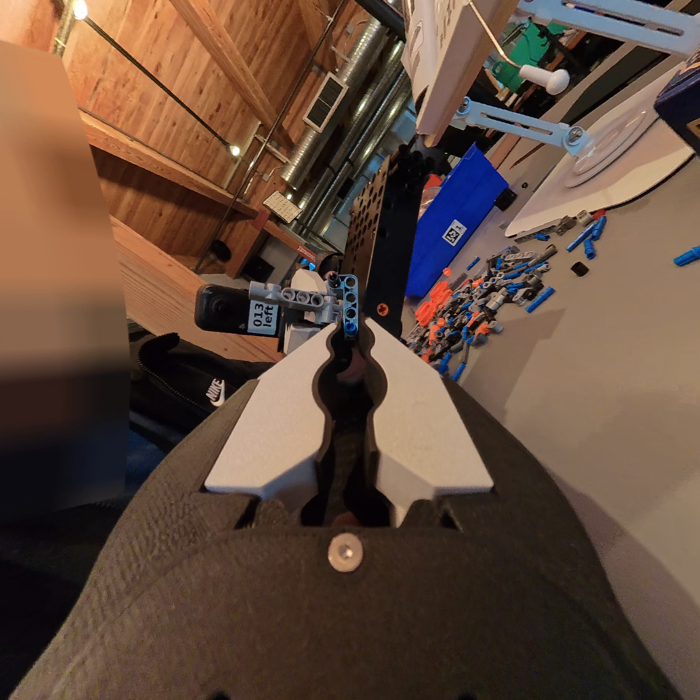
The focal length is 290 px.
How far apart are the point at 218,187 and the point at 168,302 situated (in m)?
4.576

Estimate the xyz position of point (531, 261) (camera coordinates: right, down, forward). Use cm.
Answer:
(17.0, -8.3, 27.5)

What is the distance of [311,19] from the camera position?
362.4 centimetres

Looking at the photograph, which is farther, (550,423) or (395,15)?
(395,15)

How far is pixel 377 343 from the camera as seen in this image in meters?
0.112

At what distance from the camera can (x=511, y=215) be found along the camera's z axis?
436mm

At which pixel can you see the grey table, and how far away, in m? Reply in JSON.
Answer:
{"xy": [568, 378], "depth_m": 0.163}

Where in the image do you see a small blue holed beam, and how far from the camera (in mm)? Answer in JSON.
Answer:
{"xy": [350, 303], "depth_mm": 147}

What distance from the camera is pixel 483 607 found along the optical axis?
4.4cm

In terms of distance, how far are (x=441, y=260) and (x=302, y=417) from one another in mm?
576

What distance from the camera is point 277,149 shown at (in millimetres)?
4737

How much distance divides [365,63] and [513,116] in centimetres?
523.8

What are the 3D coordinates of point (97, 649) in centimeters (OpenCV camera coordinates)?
(-3.4, 4.0, 3.9)

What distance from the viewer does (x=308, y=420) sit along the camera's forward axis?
7.9cm

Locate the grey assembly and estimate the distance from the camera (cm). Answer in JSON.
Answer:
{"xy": [299, 297], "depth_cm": 16.5}

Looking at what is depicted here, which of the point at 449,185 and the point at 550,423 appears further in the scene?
the point at 449,185

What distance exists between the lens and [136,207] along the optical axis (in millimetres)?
3399

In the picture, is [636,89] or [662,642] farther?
[636,89]

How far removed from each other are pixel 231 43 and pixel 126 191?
1.772 meters

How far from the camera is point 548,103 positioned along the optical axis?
2.161 metres
